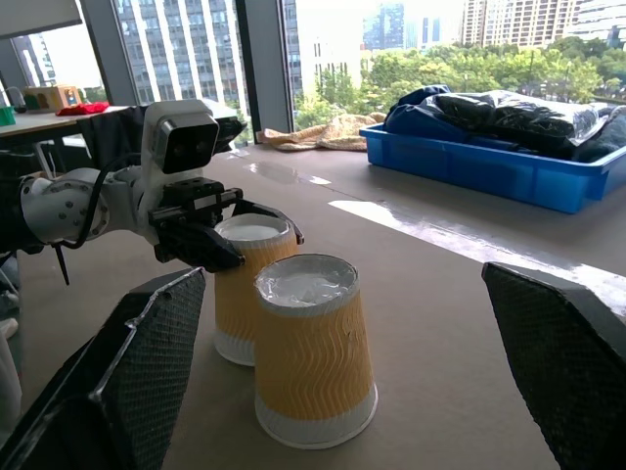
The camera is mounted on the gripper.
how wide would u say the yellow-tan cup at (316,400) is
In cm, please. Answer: 6.2
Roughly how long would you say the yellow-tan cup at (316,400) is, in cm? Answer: 10.3
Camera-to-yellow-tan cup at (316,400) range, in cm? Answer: 20.1
